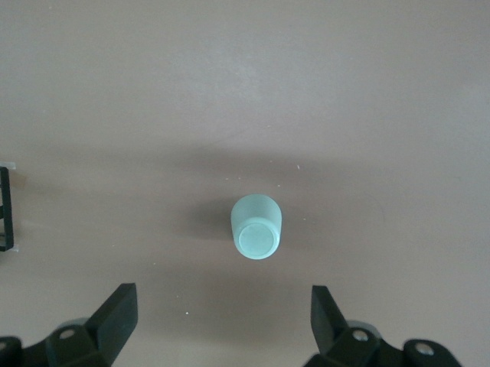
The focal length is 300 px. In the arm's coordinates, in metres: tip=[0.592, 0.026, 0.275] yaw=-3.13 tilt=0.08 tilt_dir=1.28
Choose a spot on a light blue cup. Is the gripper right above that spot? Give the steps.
Light blue cup: at (256, 213)
Where the gripper would land: (242, 188)
Offset right in the picture ≈ 0.020 m
Offset up in the picture ≈ -0.019 m
Picture right, in the arm's axes = (cos(yaw), sin(yaw)) = (cos(-3.13), sin(-3.13)) = (-1.000, -0.012)
Picture up, in the arm's axes = (-sin(yaw), cos(yaw)) = (0.012, -1.000)
Move = offset right × picture right + offset up × picture up = 0.020 × (-1.000, -0.012) + (-0.019) × (0.012, -1.000) = (-0.020, 0.019) m
Target = tip + move = (0.592, 0.026) + (-0.020, 0.019) = (0.572, 0.045) m
Length of the move = √((-0.020)² + 0.019²) = 0.028 m
Lined up (within 0.02 m)? 0.028 ≥ 0.02, so no
